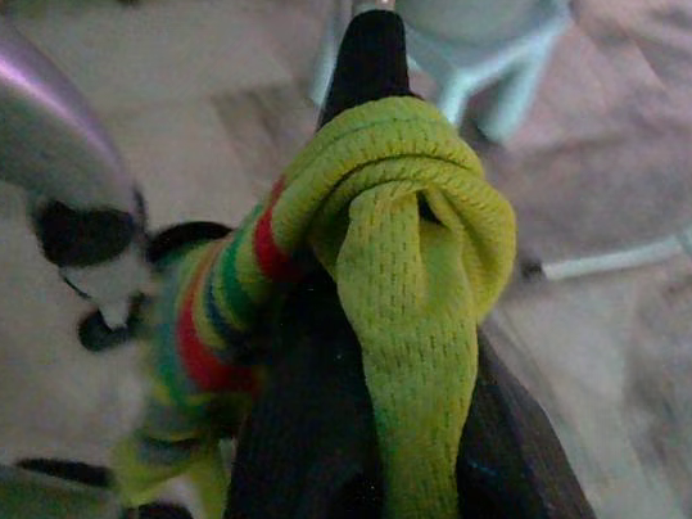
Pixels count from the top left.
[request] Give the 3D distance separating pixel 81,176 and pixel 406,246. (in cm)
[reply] 39.7cm
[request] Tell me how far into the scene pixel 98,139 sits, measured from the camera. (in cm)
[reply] 39.1cm
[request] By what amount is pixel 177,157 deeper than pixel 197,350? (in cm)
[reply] 79.3cm
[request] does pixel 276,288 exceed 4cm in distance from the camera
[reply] yes
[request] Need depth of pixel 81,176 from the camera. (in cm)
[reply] 39.2cm
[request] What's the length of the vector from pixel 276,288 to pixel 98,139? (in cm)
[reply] 37.1cm
